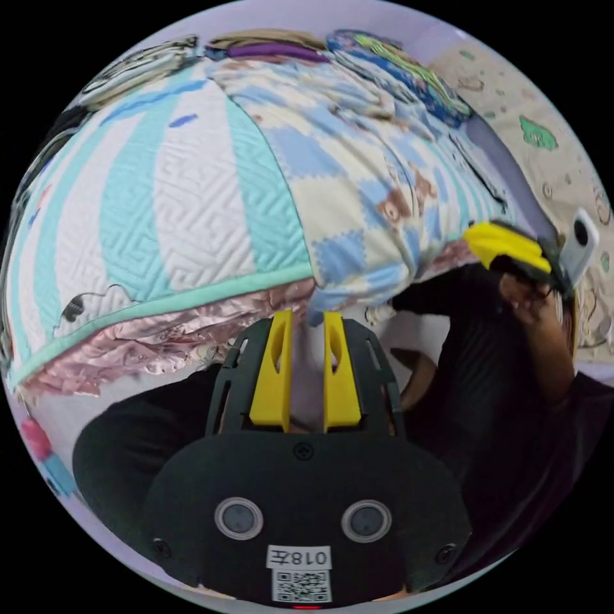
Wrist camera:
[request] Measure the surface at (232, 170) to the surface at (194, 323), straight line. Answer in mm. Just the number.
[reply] 163
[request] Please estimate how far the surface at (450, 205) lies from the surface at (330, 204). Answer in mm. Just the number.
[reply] 260
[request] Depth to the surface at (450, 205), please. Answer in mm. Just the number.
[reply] 226
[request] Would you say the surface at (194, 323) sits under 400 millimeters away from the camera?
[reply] Yes.
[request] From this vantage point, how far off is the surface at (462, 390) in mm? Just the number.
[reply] 186
